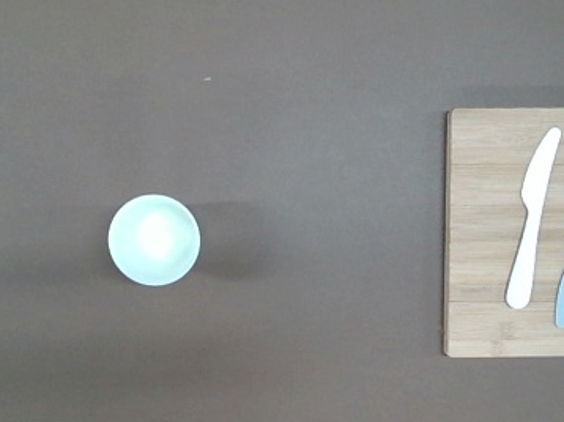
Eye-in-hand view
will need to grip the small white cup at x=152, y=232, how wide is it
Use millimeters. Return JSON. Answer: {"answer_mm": 76}
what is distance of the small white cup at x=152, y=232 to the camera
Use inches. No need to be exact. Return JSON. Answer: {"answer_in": 20}
